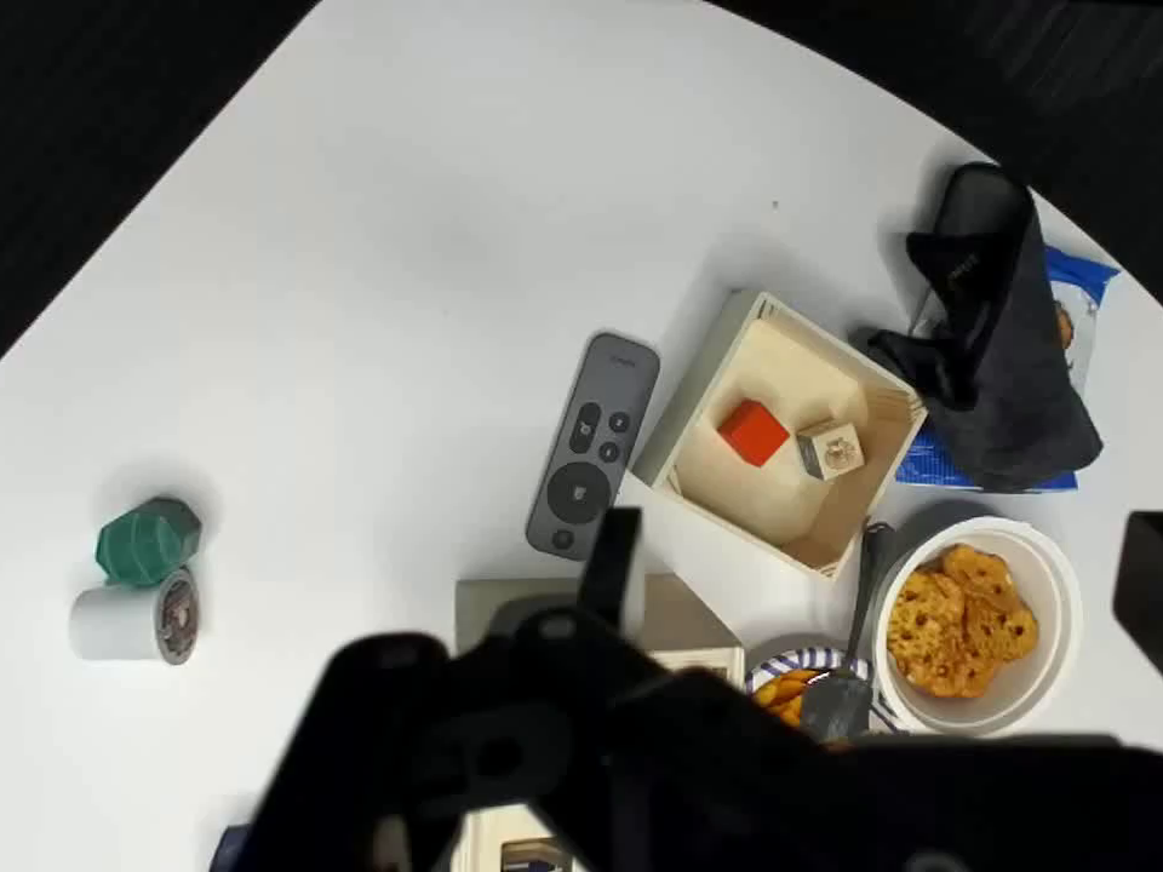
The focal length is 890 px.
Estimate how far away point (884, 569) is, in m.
0.594
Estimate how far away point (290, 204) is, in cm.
49.6
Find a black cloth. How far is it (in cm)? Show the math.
Position in the image: (1004, 353)
Opposite edges: (931, 224), (1006, 492)
Size in pixels = √((1006 − 931)² + (492 − 224)²) = 278 px
Actual size ≈ 18.3 cm
Distance from the camera = focal length × actual size / size in pixels = 890 × 18.3 / 278 = 58.6 cm
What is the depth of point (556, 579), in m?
0.556
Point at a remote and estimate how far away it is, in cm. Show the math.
Position in the image: (594, 445)
Opposite edges: (556, 556), (629, 338)
Size in pixels = √((629 − 556)² + (556 − 338)²) = 230 px
Actual size ≈ 14.1 cm
Distance from the camera = focal length × actual size / size in pixels = 890 × 14.1 / 230 = 54.6 cm
